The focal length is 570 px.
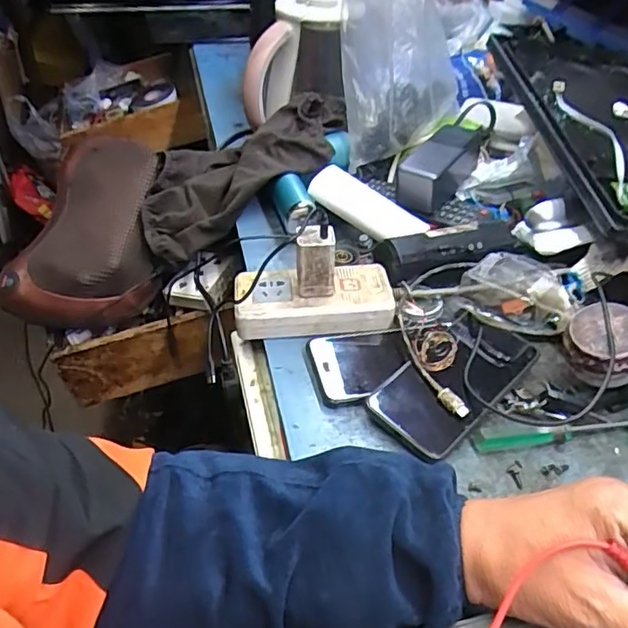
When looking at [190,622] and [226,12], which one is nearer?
[190,622]

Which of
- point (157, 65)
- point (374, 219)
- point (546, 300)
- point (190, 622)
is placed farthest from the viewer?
point (157, 65)

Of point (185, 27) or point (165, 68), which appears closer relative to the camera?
point (185, 27)

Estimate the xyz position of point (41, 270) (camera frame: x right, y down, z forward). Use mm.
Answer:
(-329, -53, 688)

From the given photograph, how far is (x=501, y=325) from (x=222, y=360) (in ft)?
0.849

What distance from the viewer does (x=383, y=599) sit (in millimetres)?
284

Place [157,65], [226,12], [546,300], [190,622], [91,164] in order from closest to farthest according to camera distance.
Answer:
[190,622], [546,300], [91,164], [226,12], [157,65]

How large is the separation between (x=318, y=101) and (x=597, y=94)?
1.115 feet

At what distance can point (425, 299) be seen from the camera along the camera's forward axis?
0.566m

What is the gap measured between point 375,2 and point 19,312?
576 mm

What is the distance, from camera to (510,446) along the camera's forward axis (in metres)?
0.453

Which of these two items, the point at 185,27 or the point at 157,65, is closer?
the point at 185,27

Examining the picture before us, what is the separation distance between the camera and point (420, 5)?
704 millimetres

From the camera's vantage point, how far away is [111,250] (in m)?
0.691

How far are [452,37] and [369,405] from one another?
891mm

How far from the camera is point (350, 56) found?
2.424 feet

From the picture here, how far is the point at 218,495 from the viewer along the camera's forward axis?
0.325 m

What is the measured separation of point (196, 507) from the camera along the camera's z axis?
320 mm

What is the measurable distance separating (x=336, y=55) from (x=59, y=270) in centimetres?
44.6

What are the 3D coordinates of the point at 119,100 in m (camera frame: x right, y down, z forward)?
(-0.459, -0.501, 1.355)

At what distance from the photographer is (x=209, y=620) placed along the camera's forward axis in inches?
11.84

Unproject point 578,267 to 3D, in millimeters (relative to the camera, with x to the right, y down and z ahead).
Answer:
(262, -45, 567)

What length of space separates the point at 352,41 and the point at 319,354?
1.429 ft
